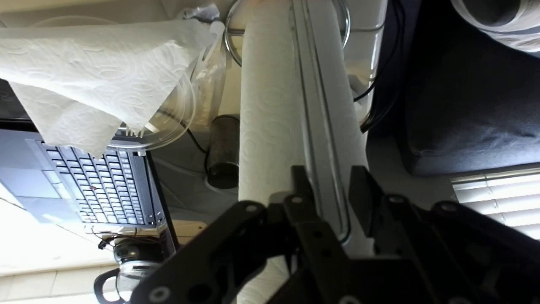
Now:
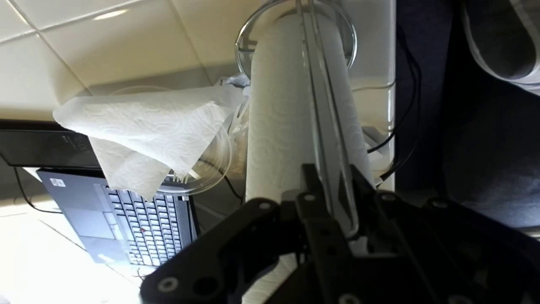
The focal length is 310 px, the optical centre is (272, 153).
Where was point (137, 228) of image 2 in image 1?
[87, 186]
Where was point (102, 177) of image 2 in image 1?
[35, 131]
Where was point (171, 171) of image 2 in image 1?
[123, 124]
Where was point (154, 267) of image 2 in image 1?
[111, 224]
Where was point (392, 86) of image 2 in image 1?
[380, 29]
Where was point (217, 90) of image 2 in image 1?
[178, 26]
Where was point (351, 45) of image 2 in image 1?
out of view
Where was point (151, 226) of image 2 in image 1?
[103, 184]
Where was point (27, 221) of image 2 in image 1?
out of view
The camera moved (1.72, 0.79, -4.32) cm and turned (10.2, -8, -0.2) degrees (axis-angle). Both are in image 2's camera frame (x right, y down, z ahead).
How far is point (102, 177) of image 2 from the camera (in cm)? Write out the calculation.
In image 1: (35, 131)
Lens distortion: small
Without the rotation = (35, 131) rotated by (-10.2, 8, 0.2) degrees = (97, 185)
Parallax in y = 185 - 177 = 8 px, too small to triangulate
Depth: about 47.3 cm
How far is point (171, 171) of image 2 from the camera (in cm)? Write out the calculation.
In image 1: (123, 124)
Lens distortion: small
Without the rotation = (123, 124) rotated by (-10.2, 8, 0.2) degrees = (173, 179)
Parallax in y = 179 - 171 = 8 px, too small to triangulate
Depth: about 45.3 cm
